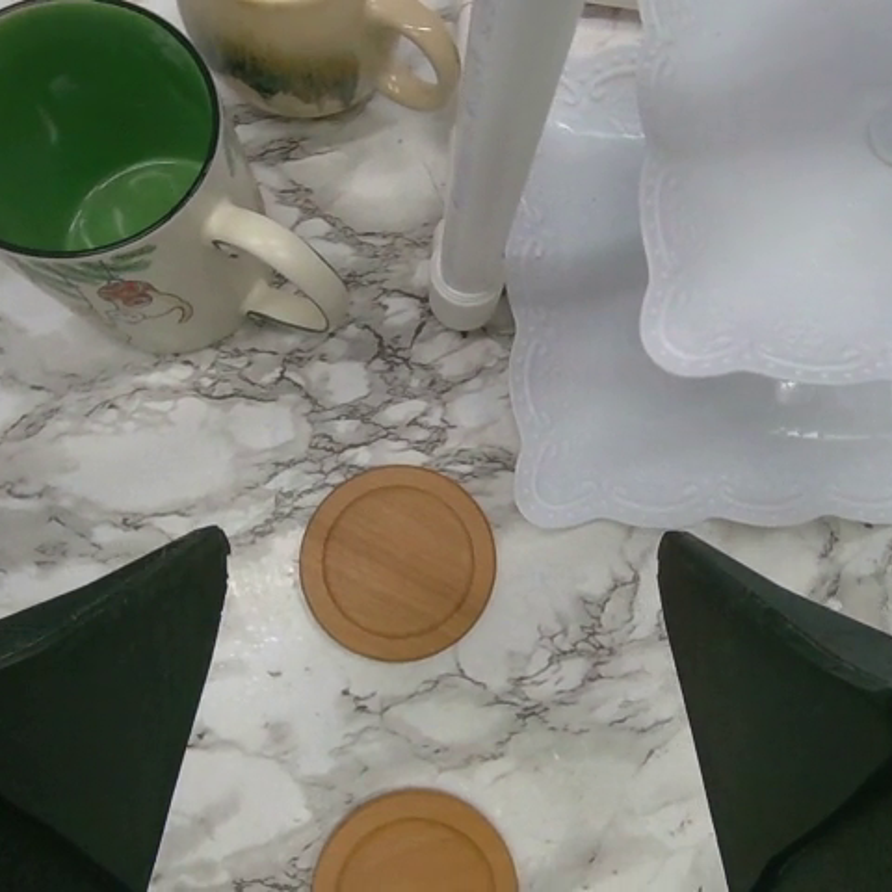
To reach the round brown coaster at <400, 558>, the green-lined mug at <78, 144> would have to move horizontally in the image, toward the right.
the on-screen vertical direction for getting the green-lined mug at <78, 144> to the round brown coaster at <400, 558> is down
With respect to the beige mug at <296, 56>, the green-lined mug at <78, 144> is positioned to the left in the frame.
